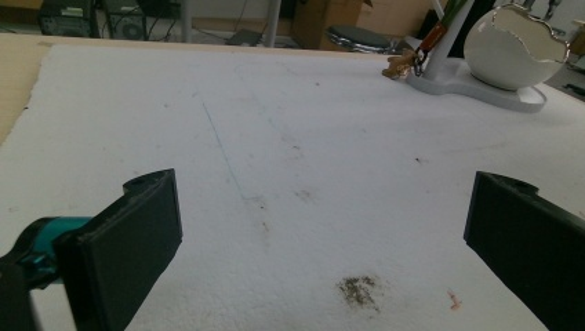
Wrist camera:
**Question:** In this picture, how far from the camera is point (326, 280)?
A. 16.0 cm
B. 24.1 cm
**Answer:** A

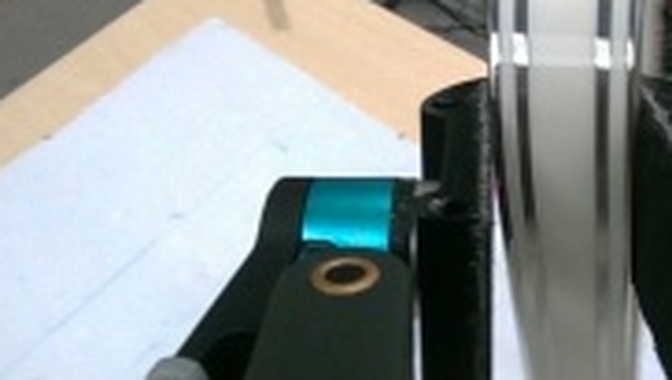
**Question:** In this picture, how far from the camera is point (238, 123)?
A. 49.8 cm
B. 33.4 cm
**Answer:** A

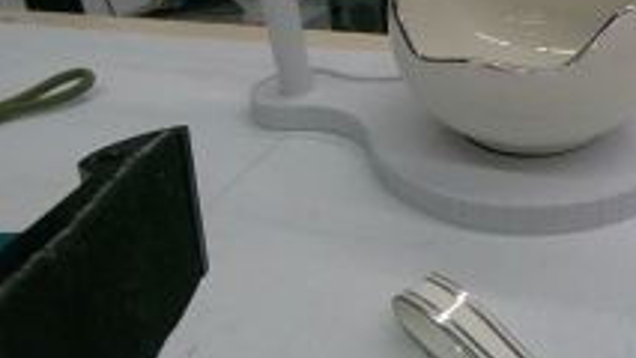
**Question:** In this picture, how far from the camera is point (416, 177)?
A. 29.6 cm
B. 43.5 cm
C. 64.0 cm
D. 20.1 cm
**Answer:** A

